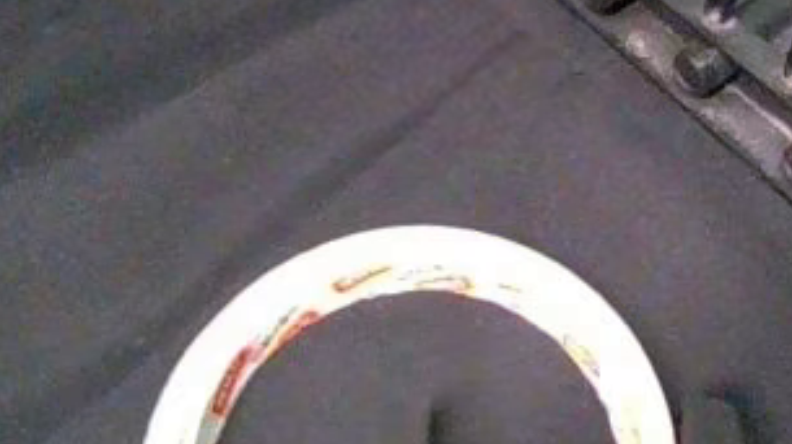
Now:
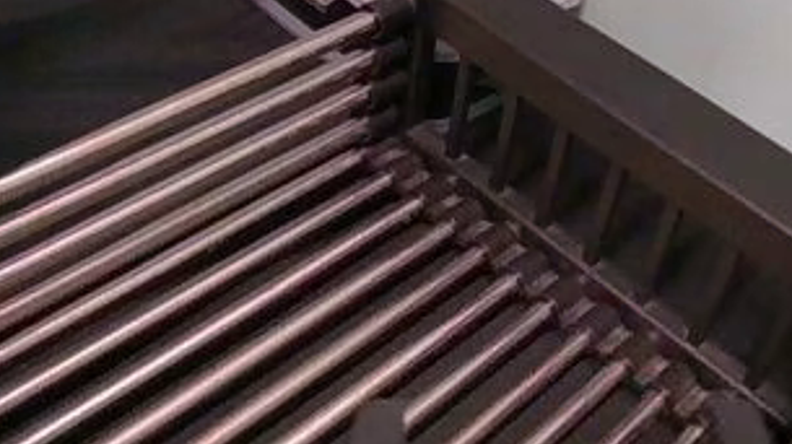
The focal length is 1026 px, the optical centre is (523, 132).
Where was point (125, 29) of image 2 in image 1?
out of view
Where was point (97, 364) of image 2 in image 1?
out of view
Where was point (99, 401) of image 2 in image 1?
out of view
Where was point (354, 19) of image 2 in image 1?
out of view
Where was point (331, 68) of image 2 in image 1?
out of view
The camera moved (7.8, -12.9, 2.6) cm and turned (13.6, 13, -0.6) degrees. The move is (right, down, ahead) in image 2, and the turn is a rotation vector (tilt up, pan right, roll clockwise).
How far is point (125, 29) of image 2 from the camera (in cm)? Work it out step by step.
Match in image 1: out of view, so can't triangulate
Depth ≈ 45.1 cm
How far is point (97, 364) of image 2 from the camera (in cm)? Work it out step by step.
Match in image 1: out of view, so can't triangulate
Depth ≈ 31.1 cm
